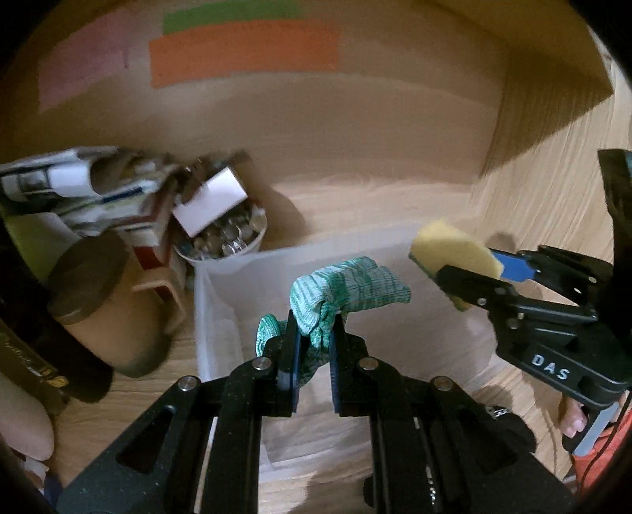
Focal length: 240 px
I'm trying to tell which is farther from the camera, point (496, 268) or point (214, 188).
That would be point (214, 188).
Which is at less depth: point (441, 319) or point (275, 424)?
Should be point (275, 424).
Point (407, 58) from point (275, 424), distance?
Estimated: 40.8 cm.
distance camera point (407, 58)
It's roughly 21.2 cm from the lens.
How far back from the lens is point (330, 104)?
Depth: 24.2 cm.
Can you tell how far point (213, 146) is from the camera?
Approximately 23.6 cm.
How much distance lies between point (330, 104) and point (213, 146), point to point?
Best guess: 14.2 cm.
